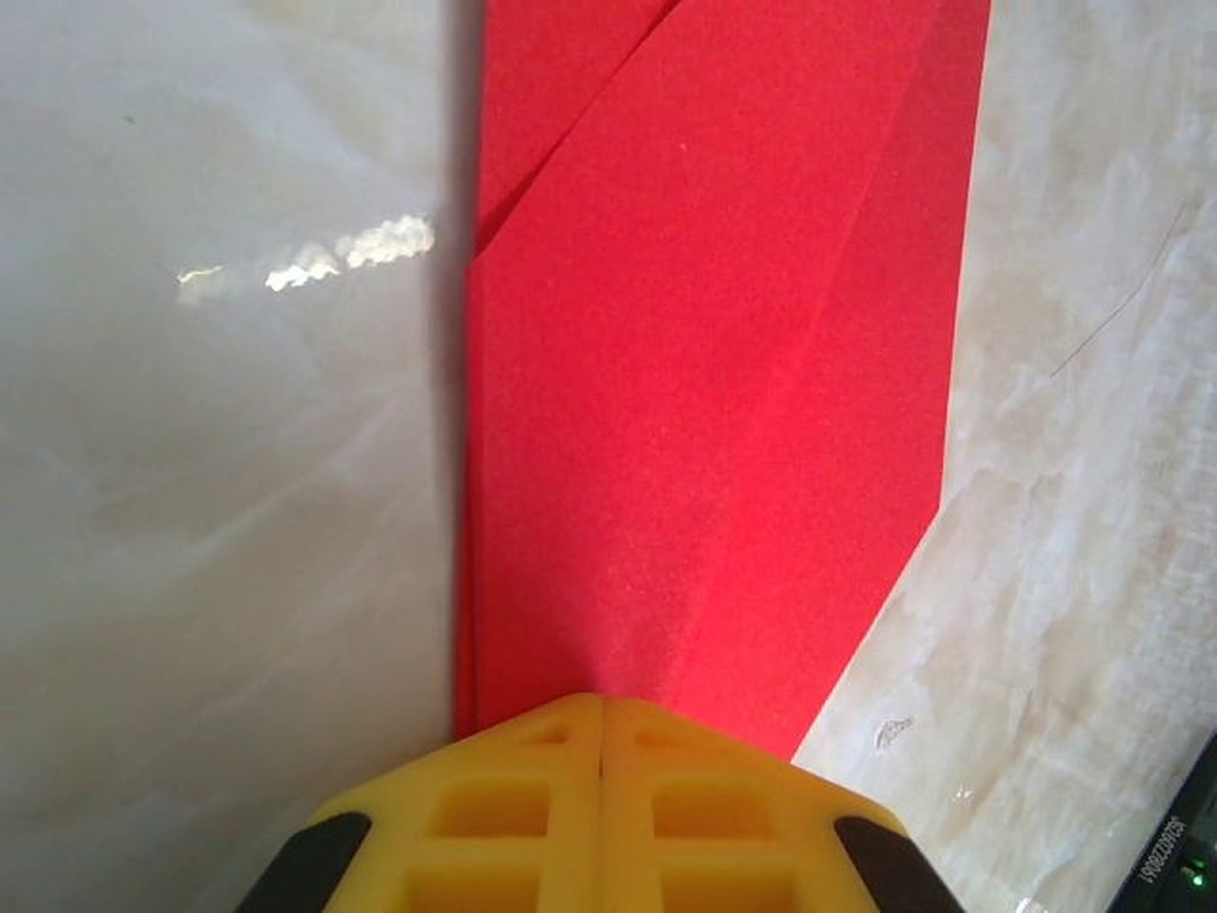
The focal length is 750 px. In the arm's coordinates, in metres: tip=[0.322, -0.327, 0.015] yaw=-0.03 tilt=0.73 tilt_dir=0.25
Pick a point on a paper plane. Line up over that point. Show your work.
Paper plane: at (723, 381)
Spot straight below the gripper: (590, 727)
Gap right in the picture ≈ 0.022 m
Gap up in the picture ≈ 0.043 m
Picture right, in the arm's axes = (cos(yaw), sin(yaw)) = (cos(-0.03), sin(-0.03)) = (1.000, -0.030)
Picture up, in the arm's axes = (-sin(yaw), cos(yaw)) = (0.030, 1.000)
Move = gap right * picture right + gap up * picture up = 0.022 * (1.000, -0.030) + 0.043 * (0.030, 1.000) = (0.023, 0.042) m
New position = tip + move = (0.322, -0.327) + (0.023, 0.042) = (0.345, -0.285) m
Length of the move = sqrt(0.023^2 + 0.042^2) = 0.048 m
Lined up before the move (within 0.02 m)? 0.048 >= 0.02, so no
